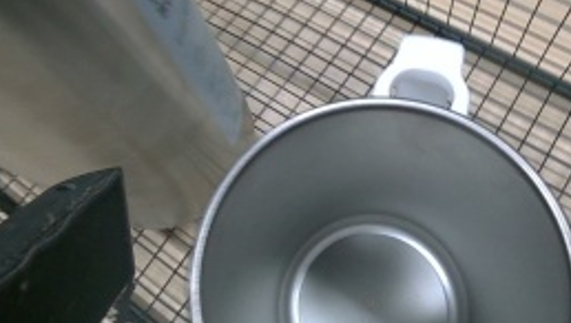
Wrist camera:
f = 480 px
the tumbler located at 40,40 distance from viewpoint ... 10 cm
camera-to-mug located at 383,273 distance ... 11 cm
camera-to-point 386,195 distance ... 11 cm
range to point 468,27 ... 25 cm
sensor-to-point 370,65 distance ... 25 cm
more distant of point 366,266 / point 488,65 ... Point 488,65
Euclidean distance point 468,27 to the tumbler located at 40,40 ... 21 cm
